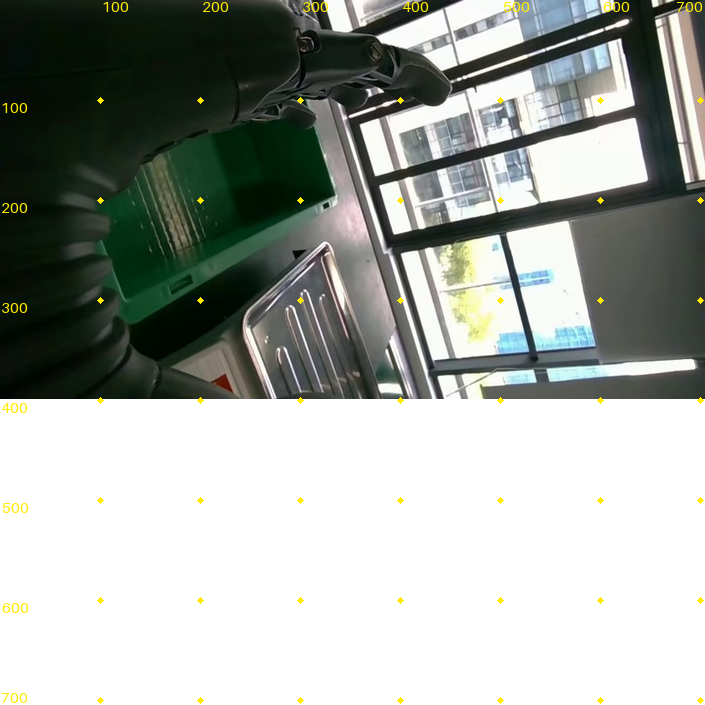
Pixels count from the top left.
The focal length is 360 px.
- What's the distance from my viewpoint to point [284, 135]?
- Roughly 55.1 cm.
